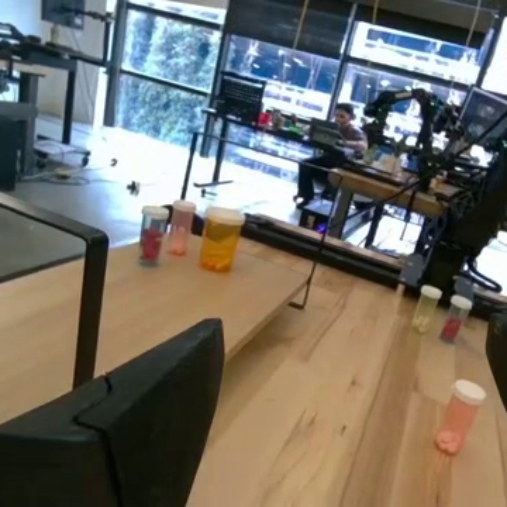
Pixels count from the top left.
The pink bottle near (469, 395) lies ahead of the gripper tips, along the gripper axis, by 22 centimeters.
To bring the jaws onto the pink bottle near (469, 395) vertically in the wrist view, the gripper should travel 18 centimeters down.
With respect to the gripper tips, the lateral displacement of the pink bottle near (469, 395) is 12 centimeters to the right.
